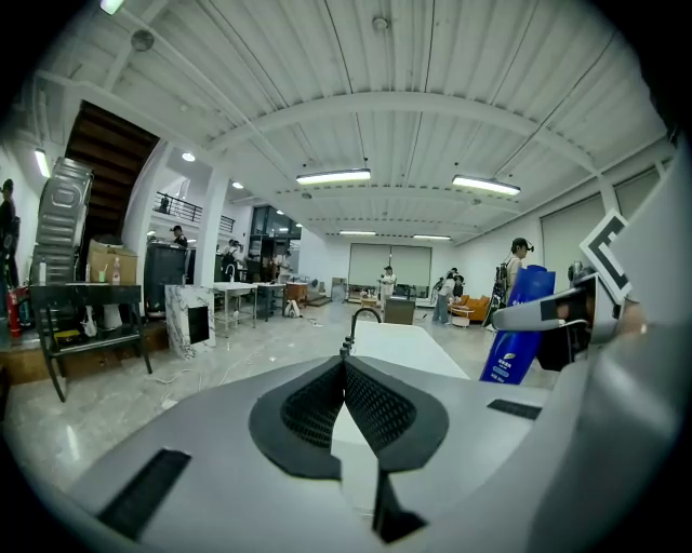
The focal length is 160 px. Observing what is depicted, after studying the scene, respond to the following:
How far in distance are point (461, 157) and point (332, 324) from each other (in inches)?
149.11

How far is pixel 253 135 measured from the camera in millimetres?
1486

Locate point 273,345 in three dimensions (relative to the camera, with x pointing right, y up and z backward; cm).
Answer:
(-99.3, -96.1, -212.6)

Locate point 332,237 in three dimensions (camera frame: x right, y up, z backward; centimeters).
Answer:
(-35.4, 139.7, -546.3)

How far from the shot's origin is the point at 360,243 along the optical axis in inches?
211.56

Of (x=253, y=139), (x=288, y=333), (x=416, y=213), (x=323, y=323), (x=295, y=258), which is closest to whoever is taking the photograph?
(x=253, y=139)

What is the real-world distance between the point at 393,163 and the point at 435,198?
3.714 feet

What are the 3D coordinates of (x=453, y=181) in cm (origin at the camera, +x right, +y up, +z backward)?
(161.2, 140.1, -190.8)

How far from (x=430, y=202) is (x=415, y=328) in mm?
3082

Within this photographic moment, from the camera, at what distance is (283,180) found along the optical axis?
292.0 centimetres

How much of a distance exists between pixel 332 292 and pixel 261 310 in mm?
2490

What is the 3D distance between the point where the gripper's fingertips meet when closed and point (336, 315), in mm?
4217

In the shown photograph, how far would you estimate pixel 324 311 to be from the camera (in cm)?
464.5

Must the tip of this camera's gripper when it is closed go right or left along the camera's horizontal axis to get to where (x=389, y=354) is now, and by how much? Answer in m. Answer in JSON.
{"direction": "right", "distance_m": 0.302}

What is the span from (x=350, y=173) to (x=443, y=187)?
188.2cm

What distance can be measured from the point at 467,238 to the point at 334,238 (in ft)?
14.740

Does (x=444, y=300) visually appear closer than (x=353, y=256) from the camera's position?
Yes

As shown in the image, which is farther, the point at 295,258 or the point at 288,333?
the point at 295,258

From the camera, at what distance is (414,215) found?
4.089 m

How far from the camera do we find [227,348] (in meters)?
1.771

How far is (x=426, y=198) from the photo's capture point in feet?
9.059

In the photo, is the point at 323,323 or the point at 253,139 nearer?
the point at 253,139

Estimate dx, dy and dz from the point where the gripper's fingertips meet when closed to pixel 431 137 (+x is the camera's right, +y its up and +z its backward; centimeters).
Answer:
(113.7, 186.2, -144.7)

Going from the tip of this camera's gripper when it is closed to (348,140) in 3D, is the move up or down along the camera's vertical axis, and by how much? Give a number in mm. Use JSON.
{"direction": "up", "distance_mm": 1924}

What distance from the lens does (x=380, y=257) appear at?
527.6cm

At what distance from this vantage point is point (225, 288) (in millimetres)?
2082

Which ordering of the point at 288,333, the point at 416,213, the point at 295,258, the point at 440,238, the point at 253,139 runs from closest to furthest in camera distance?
the point at 253,139
the point at 288,333
the point at 416,213
the point at 440,238
the point at 295,258
